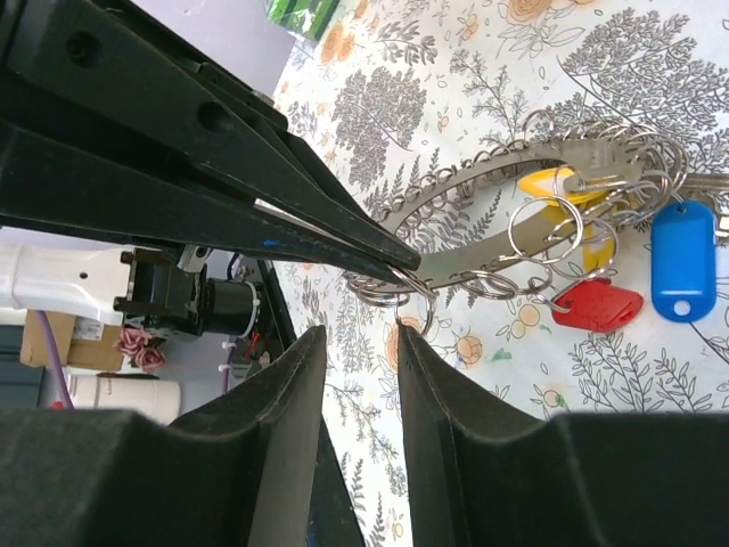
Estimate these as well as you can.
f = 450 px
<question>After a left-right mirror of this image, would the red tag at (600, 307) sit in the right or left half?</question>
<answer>left</answer>
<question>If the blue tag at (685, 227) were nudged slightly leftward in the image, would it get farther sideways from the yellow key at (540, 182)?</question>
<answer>no</answer>
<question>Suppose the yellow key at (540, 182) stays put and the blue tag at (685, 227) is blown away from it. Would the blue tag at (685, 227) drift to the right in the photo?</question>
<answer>yes</answer>
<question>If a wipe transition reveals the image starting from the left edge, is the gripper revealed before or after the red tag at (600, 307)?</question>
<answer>before</answer>
